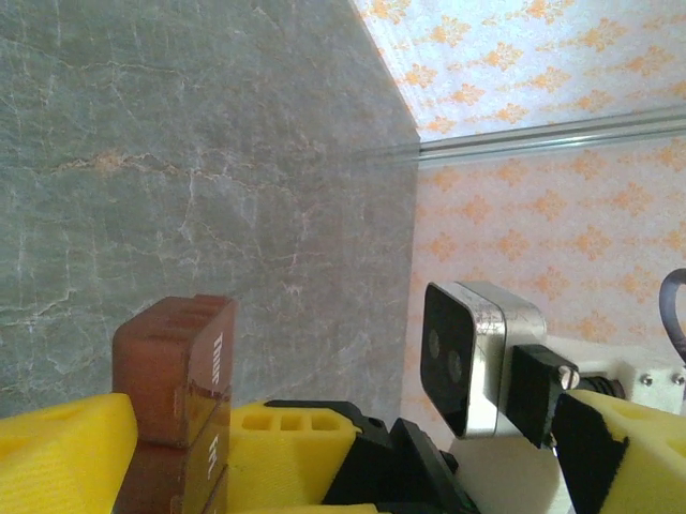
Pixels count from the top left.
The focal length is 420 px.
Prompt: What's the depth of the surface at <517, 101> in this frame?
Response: Estimated at 70.4 cm.

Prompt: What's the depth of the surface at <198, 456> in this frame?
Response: Estimated at 10.8 cm.

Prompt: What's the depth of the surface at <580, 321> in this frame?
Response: Estimated at 67.2 cm.

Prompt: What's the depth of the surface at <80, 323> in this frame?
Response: Estimated at 21.8 cm.

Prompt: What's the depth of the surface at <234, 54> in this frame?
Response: Estimated at 32.7 cm.

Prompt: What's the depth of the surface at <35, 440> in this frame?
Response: Estimated at 6.9 cm.

